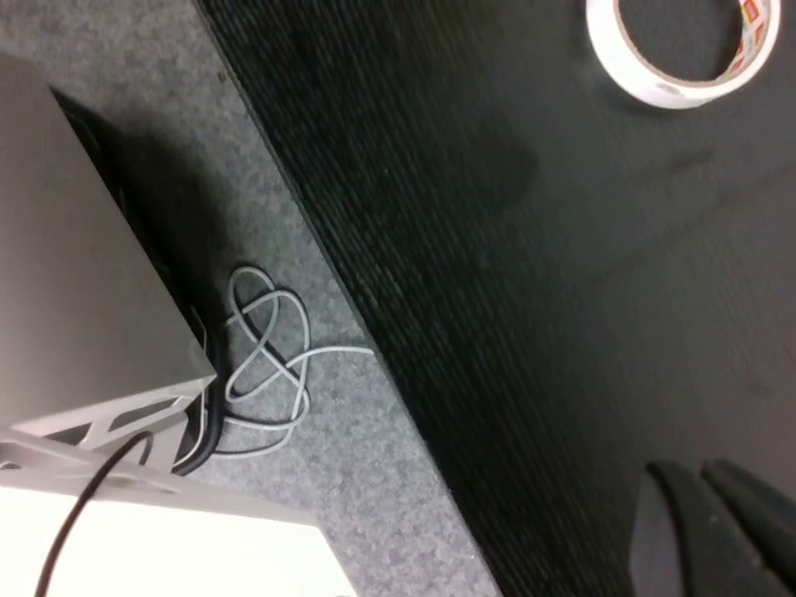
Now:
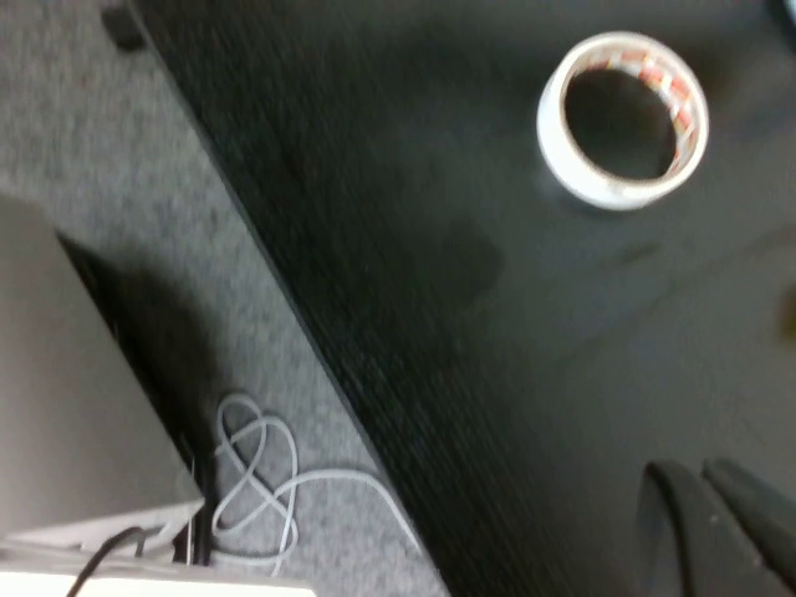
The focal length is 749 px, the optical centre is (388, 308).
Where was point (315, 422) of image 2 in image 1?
[327, 297]
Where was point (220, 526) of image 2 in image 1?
[233, 394]
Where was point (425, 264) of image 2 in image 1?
[451, 168]
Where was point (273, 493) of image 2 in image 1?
[285, 364]
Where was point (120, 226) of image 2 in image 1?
[122, 84]
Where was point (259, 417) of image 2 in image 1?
[271, 290]
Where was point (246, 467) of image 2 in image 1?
[259, 338]
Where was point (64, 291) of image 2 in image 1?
[65, 157]
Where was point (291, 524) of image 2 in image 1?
[303, 394]
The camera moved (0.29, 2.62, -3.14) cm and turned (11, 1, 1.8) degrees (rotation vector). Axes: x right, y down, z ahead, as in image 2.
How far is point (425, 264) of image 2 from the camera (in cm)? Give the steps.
In image 1: (451, 168)
Lens distortion: small
With the camera's turn undone = (451, 168) rotated by (-11, -1, -1.8) degrees = (435, 312)
Parallax in y = 312 − 264 = 48 px
Pixels from centre = 312 − 308 = 4 px
Depth = (focal length × move down − pixels from centre × move ahead) ÷ parallax = (749 × 2.62 − 4 × (-3.14)) ÷ 48 = (1962.38 − (-12.56)) ÷ 48 = 1974.94 ÷ 48 = 41.1 cm
